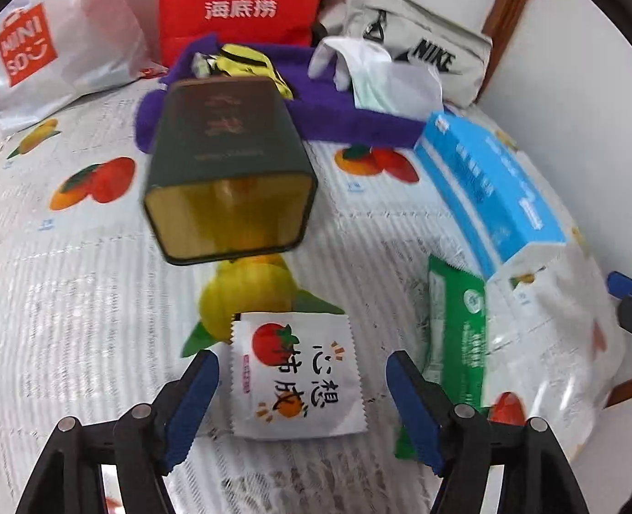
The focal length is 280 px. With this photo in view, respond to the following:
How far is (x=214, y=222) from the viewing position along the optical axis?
0.13m

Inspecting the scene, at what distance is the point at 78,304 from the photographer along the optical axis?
0.390 feet

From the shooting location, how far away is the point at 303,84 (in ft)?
1.00

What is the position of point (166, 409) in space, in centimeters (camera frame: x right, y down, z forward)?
(-4.4, 4.5, 6.6)

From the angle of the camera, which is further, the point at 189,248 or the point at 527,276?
the point at 527,276

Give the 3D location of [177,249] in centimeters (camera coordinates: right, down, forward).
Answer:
(-7.3, -0.5, 13.7)

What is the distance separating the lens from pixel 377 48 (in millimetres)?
266

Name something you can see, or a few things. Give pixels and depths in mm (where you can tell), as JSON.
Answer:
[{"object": "dark green tin", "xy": [230, 165], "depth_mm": 112}, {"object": "Miniso bag", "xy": [56, 50]}, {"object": "small white sachet", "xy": [296, 378], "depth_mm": 124}, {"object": "blue tissue pack", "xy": [491, 192], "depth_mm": 181}, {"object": "purple cloth", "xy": [340, 119], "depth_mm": 226}, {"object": "red bag", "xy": [239, 9]}]

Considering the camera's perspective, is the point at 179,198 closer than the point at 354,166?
Yes

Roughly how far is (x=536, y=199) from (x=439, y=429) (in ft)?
0.71

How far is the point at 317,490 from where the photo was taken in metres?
0.10

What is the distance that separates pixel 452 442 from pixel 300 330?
0.310ft

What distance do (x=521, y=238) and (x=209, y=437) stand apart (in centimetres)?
22.1

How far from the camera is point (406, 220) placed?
21.0cm

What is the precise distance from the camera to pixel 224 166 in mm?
111

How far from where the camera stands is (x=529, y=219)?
163 millimetres

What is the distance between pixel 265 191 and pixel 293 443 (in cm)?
11.7

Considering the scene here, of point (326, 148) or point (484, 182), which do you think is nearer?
point (484, 182)
